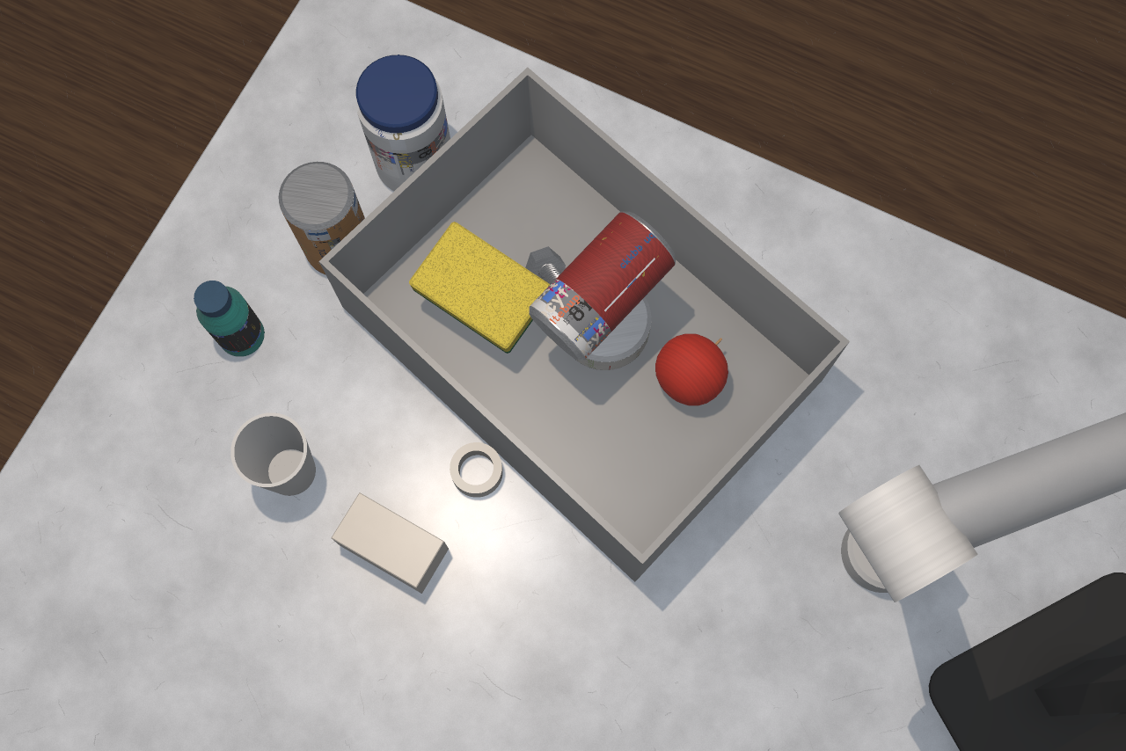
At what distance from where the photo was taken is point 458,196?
4.004ft

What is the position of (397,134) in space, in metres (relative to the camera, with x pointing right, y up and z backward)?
(-0.147, 0.214, -1.116)

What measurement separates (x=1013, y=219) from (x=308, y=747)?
4.654ft

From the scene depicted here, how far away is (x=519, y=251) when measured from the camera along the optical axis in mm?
1219

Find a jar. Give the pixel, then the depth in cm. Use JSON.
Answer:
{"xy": [400, 116], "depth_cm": 110.3}

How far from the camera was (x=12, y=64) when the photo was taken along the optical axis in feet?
6.822

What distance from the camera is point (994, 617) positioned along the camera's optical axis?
1123 mm

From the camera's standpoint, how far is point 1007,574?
1.133 metres

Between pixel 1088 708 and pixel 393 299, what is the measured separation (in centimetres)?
70.1

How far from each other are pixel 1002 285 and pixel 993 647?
0.345 meters

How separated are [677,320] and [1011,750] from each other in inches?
18.86

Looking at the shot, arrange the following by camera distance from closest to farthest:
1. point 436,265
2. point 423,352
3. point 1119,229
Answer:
1. point 423,352
2. point 436,265
3. point 1119,229

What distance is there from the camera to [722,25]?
82.51 inches

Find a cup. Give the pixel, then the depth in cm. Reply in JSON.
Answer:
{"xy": [274, 455], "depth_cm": 115.9}

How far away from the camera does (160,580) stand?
113.5 cm

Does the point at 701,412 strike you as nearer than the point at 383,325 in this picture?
No

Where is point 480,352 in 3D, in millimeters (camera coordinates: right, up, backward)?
(-78, 22, -1191)

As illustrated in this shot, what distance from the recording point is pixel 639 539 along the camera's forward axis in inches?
44.90

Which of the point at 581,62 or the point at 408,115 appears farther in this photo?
the point at 581,62
